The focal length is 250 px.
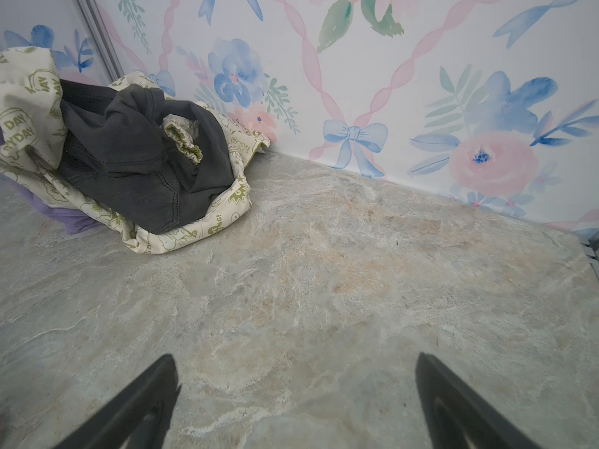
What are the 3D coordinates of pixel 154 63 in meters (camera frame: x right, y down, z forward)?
(-0.380, -0.396, 0.655)

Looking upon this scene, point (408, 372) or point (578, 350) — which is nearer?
point (408, 372)

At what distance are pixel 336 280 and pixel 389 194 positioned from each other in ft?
0.796

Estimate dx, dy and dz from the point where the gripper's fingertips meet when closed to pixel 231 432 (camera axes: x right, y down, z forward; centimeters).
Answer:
(-7.0, 15.7, 17.2)

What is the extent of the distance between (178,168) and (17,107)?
18.1cm

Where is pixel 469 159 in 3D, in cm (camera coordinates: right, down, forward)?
(33.7, -12.1, 50.0)

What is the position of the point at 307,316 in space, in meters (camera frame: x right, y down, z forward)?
(0.011, 0.121, 0.353)

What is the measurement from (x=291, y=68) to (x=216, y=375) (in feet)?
1.760

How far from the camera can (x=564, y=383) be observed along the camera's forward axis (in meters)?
0.306

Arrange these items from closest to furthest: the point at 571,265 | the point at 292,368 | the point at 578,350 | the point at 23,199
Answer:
the point at 292,368, the point at 578,350, the point at 571,265, the point at 23,199

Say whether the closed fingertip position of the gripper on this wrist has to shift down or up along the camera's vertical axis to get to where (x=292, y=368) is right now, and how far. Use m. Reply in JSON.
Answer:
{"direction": "down", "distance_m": 0.115}

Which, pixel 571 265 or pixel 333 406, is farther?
pixel 571 265

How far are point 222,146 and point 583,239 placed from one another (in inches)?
28.17

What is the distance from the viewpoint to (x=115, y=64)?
0.693 m

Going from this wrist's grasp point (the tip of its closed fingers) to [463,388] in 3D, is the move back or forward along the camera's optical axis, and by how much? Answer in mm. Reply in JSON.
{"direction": "back", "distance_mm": 22}

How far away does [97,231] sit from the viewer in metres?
0.449

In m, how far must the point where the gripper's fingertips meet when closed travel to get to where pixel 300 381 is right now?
0.240

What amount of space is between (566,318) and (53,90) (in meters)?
0.729

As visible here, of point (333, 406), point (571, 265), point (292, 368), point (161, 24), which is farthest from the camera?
point (161, 24)

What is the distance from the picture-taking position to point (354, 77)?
1.619ft

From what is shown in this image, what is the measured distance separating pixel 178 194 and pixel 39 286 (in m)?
0.240

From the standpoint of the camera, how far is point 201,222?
1.384 feet

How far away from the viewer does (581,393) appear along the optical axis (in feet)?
0.982

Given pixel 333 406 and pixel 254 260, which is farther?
pixel 254 260

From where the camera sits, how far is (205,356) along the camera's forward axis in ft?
1.035

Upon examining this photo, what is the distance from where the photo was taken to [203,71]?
0.613 meters

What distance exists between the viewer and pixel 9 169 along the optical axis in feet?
1.000
